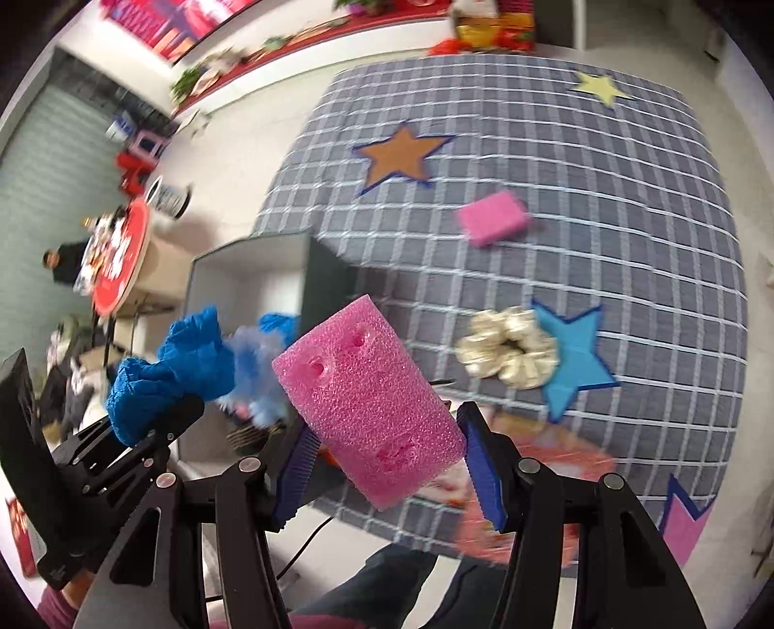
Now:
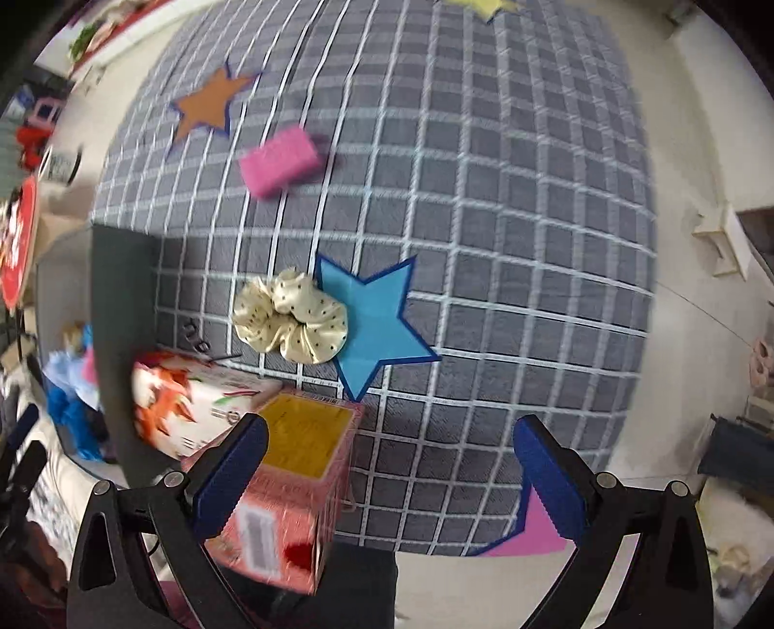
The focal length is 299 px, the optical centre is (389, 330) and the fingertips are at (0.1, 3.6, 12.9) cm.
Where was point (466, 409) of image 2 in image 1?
[635, 426]
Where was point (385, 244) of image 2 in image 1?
[580, 292]
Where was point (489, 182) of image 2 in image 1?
[642, 248]
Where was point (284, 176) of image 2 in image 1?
[502, 231]
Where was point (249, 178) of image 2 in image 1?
[470, 228]
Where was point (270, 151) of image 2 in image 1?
[483, 208]
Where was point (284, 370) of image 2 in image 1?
[495, 395]
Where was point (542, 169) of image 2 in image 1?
[671, 236]
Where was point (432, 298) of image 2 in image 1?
[614, 336]
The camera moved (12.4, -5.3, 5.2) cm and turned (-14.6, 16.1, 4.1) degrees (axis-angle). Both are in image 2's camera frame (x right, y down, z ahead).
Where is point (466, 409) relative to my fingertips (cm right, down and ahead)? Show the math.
Match in image 1: (635, 426)
Lens distortion: too large to triangulate
Depth ≈ 26.1 cm
Right of the camera ≈ 7.0 cm
Down from the camera ≈ 7.2 cm
From the fingertips = (right, down, depth) − fingertips = (7.0, 7.2, 26.1) − (0.1, 3.6, 12.9) = (6.9, 3.6, 13.2) cm
Between the fingers? no
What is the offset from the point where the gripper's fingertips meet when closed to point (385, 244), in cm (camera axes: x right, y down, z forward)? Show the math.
Match in image 1: (580, 292)
Lens distortion: too large to triangulate
Depth ≈ 25.2 cm
Right of the camera ≈ -0.4 cm
Down from the camera ≈ -7.5 cm
From the fingertips = (right, down, depth) − fingertips = (-0.4, -7.5, 25.2) − (0.1, 3.6, 12.9) = (-0.5, -11.1, 12.3) cm
Between the fingers? no
